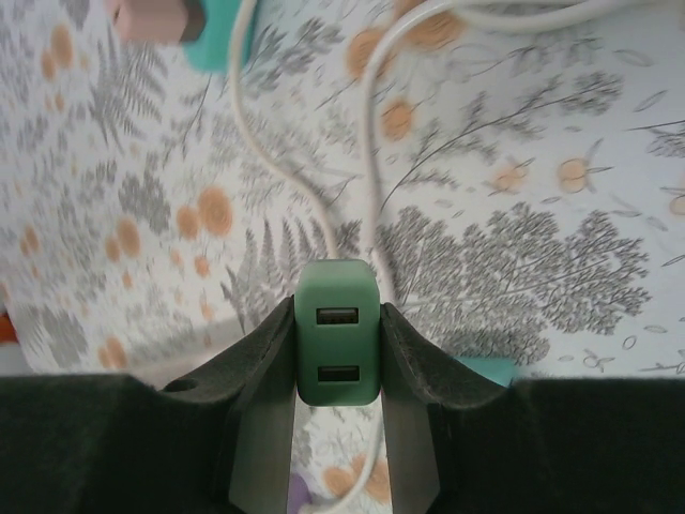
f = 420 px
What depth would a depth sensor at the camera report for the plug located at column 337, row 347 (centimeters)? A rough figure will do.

13 cm

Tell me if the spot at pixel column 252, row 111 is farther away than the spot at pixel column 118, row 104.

No

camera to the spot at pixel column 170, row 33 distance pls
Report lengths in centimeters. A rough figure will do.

24 cm

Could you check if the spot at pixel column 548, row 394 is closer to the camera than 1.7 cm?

No

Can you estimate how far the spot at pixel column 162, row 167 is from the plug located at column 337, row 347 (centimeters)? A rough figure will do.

30 cm

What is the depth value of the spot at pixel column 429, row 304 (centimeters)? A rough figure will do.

25 cm

